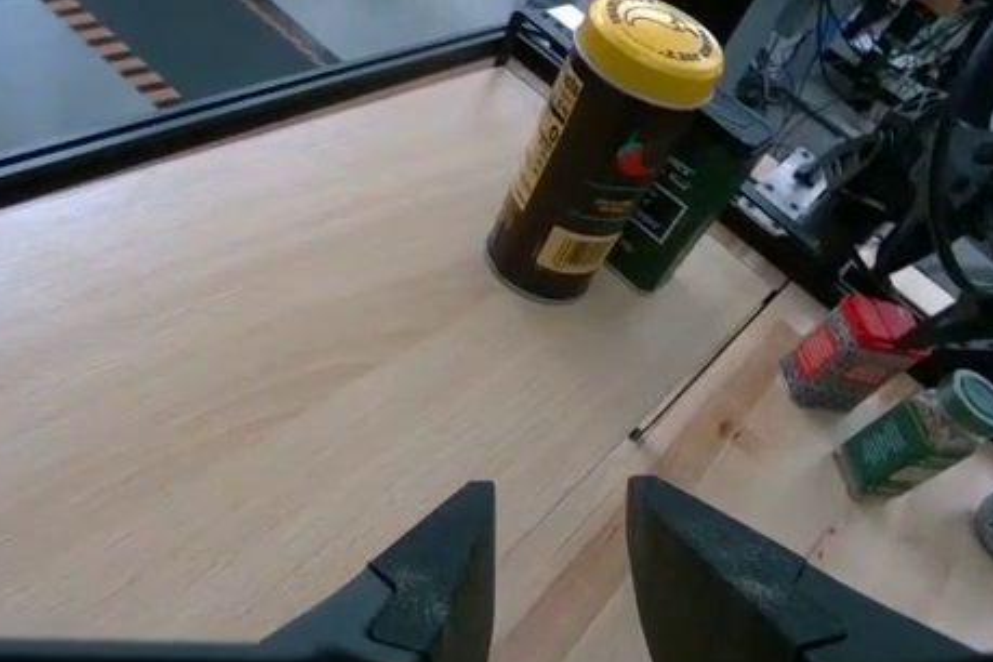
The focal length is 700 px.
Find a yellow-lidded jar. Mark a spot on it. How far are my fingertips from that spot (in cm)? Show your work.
Where the fingertips would meet: at (554, 511), depth ≈ 11.0 cm
Yellow-lidded jar: at (645, 65), depth ≈ 22.0 cm
Forward = object depth − fingertip depth = 22.0 − 11.0 = 11.0 cm
Right of the fingertips ≈ 3.9 cm
Down from the fingertips ≈ -12.1 cm
Straight-line distance = √(forward² + right² + down²) = √(11.0² + 3.9² + (-12.1)²) = 16.8 cm
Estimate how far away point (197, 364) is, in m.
0.222
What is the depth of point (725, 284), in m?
0.348
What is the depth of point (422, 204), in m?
0.304
